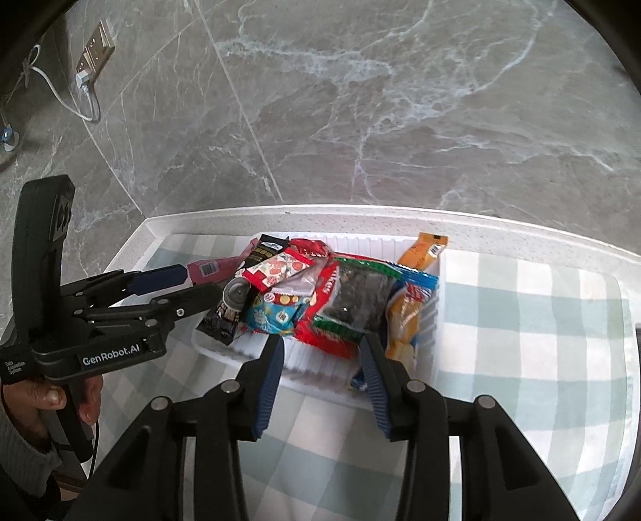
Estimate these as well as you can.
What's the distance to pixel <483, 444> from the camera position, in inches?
1.8 in
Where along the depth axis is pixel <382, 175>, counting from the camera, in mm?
250 mm
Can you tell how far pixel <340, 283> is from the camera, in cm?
22.4 cm
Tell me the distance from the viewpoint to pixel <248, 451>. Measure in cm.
19.4 cm
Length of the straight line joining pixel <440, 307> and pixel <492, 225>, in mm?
119 mm
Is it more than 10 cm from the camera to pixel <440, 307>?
yes
